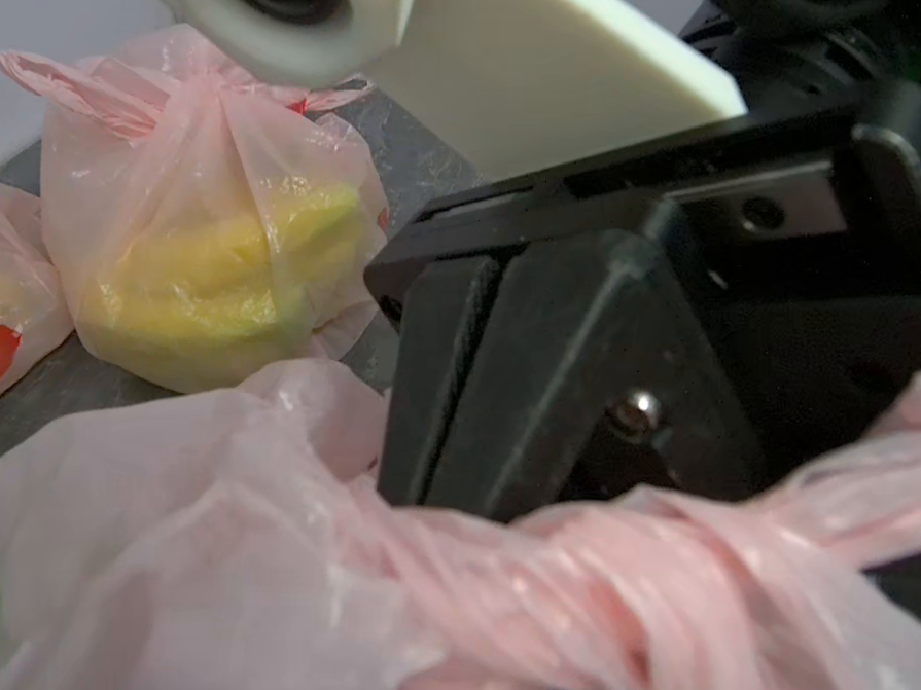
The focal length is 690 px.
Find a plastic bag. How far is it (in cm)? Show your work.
Location: (215, 215)
Endpoints: (43, 235), (372, 163)
Size in the image = sqrt((372 - 43)^2 + (235 - 163)^2) = 337 px
Physical size ≈ 20.6 cm
Depth = focal length * physical size / size in the image = 690 * 20.6 / 337 = 42.2 cm
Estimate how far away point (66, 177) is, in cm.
40.5
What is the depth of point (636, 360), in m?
0.092
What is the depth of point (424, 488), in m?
0.091
